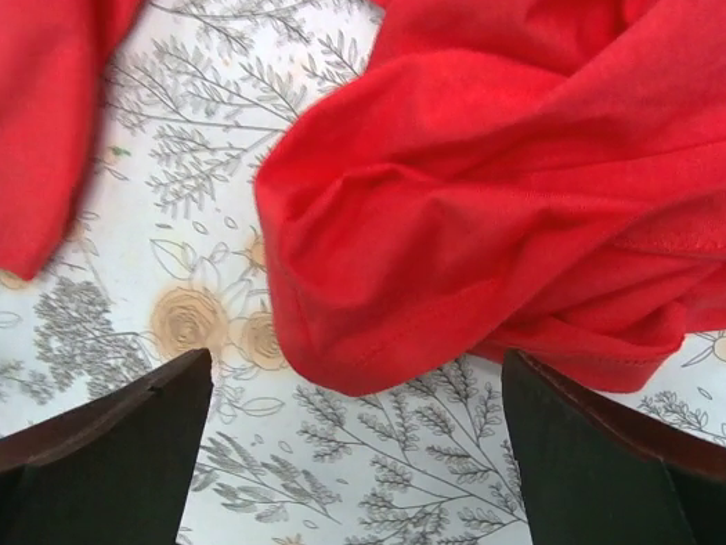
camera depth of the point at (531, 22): 15.2 centimetres
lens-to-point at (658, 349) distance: 16.5 centimetres
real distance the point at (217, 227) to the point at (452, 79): 12.3 centimetres
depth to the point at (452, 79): 16.4 centimetres
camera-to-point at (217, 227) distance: 23.9 centimetres
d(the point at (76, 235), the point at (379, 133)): 16.8 centimetres
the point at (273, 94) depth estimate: 22.6 centimetres
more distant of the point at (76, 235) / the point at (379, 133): The point at (76, 235)
